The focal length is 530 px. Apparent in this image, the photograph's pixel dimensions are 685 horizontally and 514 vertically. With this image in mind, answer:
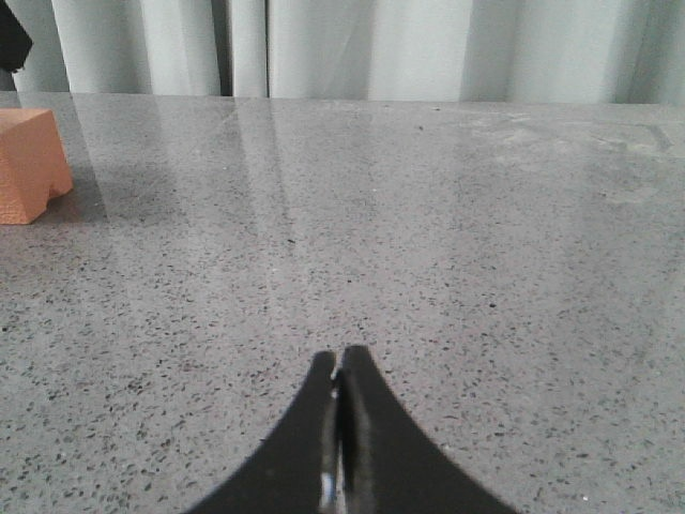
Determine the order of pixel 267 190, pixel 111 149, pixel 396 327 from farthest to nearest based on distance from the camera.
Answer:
pixel 111 149 > pixel 267 190 > pixel 396 327

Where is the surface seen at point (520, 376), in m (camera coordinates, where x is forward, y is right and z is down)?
(0.221, 0.076, 0.055)

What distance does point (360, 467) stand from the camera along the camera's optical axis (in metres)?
0.077

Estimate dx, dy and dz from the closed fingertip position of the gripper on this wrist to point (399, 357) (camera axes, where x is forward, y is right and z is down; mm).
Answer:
(116, 24, 18)

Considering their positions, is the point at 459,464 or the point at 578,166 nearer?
the point at 459,464

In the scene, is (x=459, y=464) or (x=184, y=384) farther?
(x=184, y=384)

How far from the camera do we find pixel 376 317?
0.257 m

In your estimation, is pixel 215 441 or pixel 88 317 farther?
pixel 88 317

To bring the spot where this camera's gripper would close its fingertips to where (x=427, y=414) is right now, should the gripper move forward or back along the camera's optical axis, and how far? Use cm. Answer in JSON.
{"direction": "forward", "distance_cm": 8.7}

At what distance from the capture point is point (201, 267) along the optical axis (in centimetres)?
30.0

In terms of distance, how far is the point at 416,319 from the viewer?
0.838 feet

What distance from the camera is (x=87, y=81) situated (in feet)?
2.197

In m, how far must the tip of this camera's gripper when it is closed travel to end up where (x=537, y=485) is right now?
0.099

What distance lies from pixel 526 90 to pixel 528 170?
0.784 feet

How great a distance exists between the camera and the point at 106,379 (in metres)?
0.221

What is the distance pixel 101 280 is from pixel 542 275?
0.790ft

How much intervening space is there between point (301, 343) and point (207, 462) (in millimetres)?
70

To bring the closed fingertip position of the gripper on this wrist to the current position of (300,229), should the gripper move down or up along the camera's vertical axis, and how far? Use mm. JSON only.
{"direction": "up", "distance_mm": 42}

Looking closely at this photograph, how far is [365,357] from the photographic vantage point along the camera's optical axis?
10.8 cm

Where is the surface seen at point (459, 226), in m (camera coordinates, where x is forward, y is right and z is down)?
(0.342, 0.078, -0.012)

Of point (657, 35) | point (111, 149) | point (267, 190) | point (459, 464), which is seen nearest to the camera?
point (459, 464)

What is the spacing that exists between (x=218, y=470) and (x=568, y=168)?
36.7cm

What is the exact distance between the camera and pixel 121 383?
0.219 meters

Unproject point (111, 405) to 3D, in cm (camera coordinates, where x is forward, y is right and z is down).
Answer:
(20.9, -8.9, 6.3)

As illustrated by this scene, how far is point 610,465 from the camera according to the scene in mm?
183

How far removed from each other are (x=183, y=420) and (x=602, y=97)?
0.600m

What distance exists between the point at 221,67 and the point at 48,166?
33.4 centimetres
